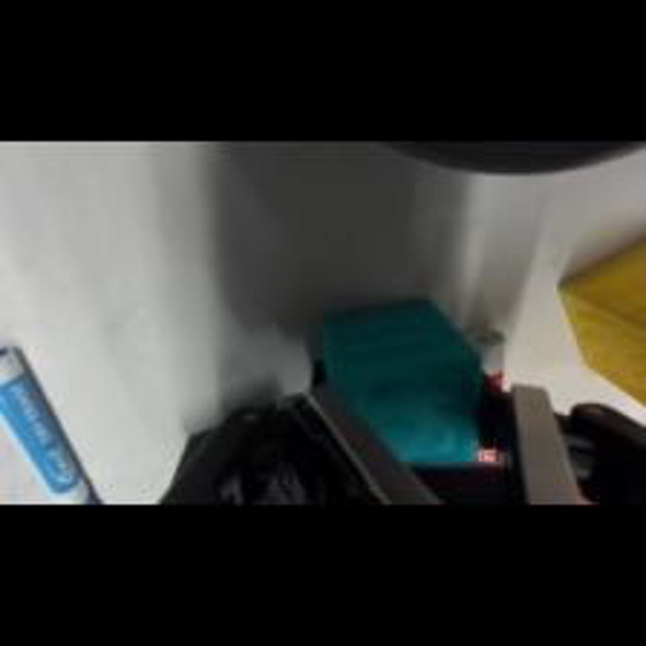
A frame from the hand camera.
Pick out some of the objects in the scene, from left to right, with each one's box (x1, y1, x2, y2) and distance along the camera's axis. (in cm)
1. blue dry erase marker: [0, 349, 98, 505], 16.6 cm
2. yellow block: [559, 242, 646, 404], 14.9 cm

